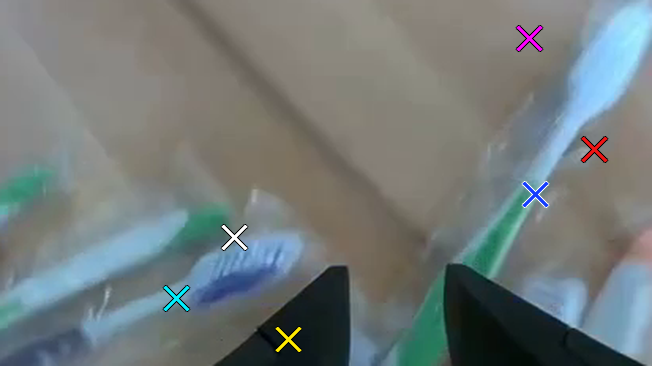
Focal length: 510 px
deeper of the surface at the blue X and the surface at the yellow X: The surface at the blue X.
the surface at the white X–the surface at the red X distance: 100mm.
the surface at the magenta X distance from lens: 142mm.
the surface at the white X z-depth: 144mm.
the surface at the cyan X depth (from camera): 144mm.
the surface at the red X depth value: 133mm.
